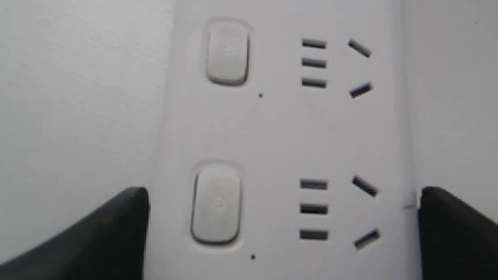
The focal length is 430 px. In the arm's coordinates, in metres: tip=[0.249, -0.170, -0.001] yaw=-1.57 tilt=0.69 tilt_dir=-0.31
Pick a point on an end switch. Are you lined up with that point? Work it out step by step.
End switch: pixel (217, 203)
Where the gripper would land if lowered vertically: (287, 236)
Gap right in the image ≈ -0.020 m
Gap up in the image ≈ 0.007 m
Image right, in the arm's axes = (cos(yaw), sin(yaw)) = (cos(-1.57), sin(-1.57)) = (0.001, -1.000)
Image up, in the arm's axes = (-sin(yaw), cos(yaw)) = (1.000, 0.001)
Move = gap right × image right + gap up × image up = -0.020 × (0.001, -1.000) + 0.007 × (1.000, 0.001) = (0.007, 0.020) m
New position = tip + move = (0.249, -0.170) + (0.007, 0.020) = (0.256, -0.150) m
Length of the move = √(0.007² + 0.020²) = 0.021 m
Lined up (within 0.02 m)? 0.021 ≥ 0.02, so no
